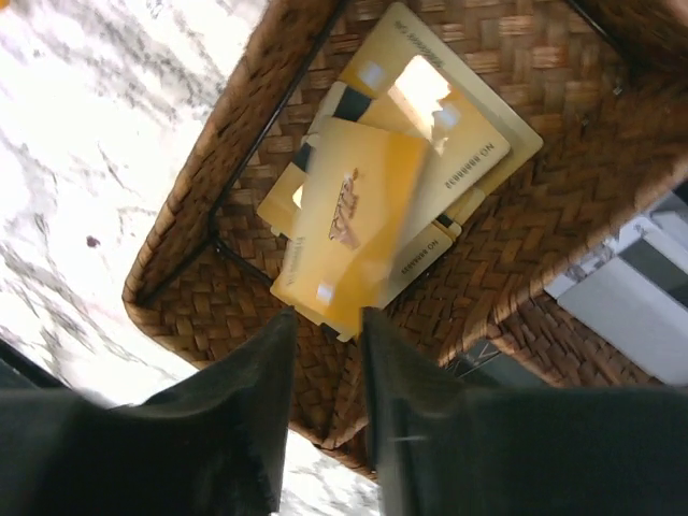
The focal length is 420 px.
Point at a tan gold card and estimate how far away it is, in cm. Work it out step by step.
Pixel: (363, 169)
Edge pixels: (301, 213), (398, 240)
Apparent size = √((398 - 301)² + (240 - 213)²) = 101 px
Physical size ≈ 4.8 cm
Distance from the camera = focal length × physical size / apparent size = 420 × 4.8 / 101 = 20.0 cm
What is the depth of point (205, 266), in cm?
21.6
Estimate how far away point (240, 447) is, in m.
0.068
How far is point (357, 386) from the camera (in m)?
0.203
